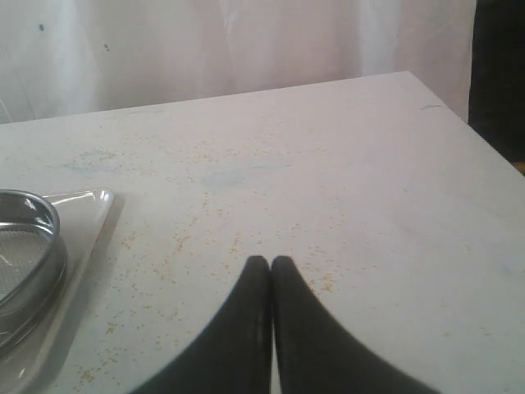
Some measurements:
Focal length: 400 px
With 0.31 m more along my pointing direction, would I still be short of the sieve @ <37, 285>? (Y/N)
N

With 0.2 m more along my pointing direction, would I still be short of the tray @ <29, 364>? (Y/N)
N

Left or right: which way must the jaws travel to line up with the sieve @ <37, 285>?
left

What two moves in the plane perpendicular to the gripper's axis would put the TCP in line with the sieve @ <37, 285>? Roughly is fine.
left: 0.16 m and down: 0.10 m

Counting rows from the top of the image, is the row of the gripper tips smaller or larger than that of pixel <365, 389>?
smaller

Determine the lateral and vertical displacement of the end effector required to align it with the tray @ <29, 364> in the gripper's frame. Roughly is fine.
left: 0.17 m and down: 0.15 m

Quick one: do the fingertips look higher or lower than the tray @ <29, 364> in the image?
higher

